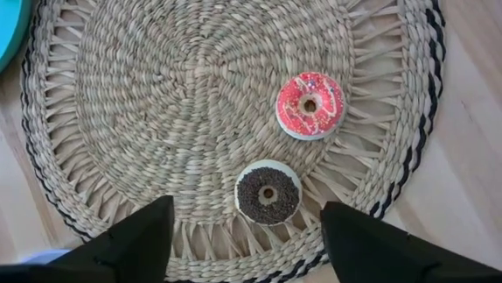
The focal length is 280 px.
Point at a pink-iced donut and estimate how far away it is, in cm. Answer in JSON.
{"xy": [310, 101], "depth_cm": 20.3}
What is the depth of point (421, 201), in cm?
20.6
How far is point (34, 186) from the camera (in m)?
0.289
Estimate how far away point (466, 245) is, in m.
0.199
